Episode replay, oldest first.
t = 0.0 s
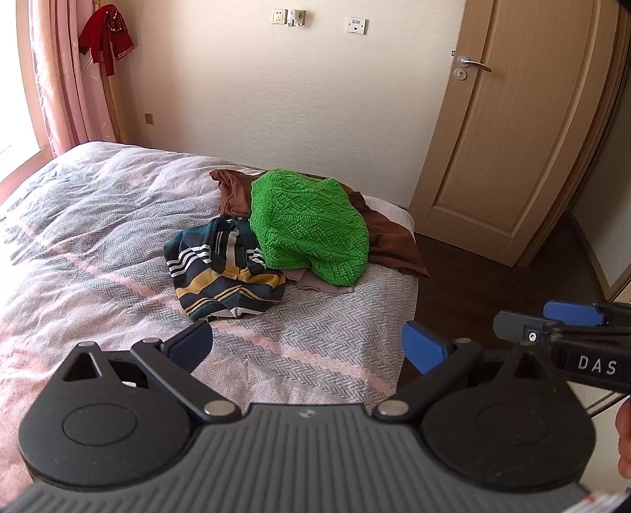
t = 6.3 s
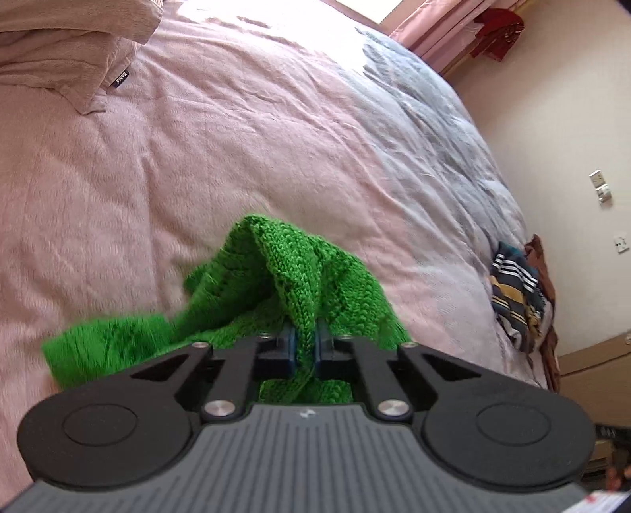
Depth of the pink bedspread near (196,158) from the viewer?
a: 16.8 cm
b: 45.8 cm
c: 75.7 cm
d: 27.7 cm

d: 27.7 cm

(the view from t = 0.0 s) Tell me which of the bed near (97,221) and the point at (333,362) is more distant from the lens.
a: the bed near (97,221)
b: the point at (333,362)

a: the bed near (97,221)

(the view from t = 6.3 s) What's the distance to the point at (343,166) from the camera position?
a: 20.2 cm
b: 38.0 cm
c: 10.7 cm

b: 38.0 cm

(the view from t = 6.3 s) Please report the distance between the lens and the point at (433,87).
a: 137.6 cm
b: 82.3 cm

b: 82.3 cm

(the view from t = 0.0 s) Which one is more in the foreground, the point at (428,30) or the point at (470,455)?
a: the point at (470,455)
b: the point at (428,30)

a: the point at (470,455)

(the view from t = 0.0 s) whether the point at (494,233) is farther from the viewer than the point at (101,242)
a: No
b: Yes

b: Yes

